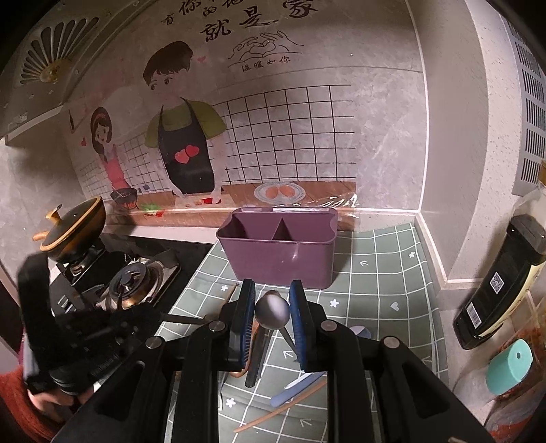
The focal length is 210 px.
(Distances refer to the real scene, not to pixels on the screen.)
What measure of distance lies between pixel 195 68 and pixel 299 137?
28.1 cm

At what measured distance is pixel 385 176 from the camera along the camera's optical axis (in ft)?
1.188

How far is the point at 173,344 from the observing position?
0.067 meters

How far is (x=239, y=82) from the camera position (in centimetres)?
33.4

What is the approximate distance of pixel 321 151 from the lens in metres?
0.379

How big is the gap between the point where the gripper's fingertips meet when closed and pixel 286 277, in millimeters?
219

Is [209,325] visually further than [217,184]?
No

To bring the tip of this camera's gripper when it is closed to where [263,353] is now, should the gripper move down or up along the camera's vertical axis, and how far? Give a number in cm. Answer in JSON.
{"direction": "down", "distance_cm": 13.8}

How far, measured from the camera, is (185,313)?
0.338 metres

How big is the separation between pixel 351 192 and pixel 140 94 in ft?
1.936

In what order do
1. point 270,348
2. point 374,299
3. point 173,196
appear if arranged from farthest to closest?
1. point 173,196
2. point 374,299
3. point 270,348

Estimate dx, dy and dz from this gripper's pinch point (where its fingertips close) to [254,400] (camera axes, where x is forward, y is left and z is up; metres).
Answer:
(0.074, 0.024, -0.179)

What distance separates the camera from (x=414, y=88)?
241 mm

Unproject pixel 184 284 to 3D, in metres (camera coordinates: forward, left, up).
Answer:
(0.401, 0.182, -0.109)

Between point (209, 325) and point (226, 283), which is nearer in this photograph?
point (209, 325)

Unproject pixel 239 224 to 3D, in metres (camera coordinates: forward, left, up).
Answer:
(0.396, 0.062, 0.014)

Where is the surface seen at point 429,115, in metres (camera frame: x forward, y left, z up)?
(0.256, -0.283, 0.209)

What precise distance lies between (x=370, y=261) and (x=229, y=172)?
0.358 m

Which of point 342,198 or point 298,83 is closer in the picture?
point 298,83

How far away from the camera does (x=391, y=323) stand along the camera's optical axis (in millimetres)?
255

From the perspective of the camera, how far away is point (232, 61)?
306 mm

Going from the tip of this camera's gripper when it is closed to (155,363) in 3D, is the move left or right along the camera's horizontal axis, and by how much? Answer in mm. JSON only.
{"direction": "left", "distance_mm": 41}

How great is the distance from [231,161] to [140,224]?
0.495 m

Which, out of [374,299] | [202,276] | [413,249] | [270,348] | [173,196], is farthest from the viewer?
[173,196]

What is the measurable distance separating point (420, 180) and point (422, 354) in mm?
320

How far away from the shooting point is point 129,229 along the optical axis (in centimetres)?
69.9

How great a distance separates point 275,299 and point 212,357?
0.054m
